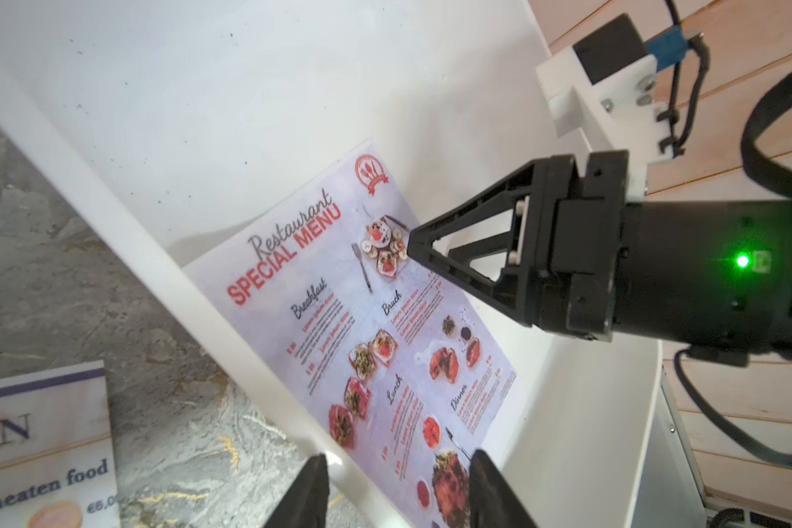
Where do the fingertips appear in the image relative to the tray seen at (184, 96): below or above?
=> Below.
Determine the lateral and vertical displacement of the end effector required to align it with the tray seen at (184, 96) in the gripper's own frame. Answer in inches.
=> Left by 3.6 in, up by 3.4 in.
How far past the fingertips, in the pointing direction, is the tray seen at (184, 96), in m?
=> 0.101 m.
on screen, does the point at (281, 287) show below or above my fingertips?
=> Above.
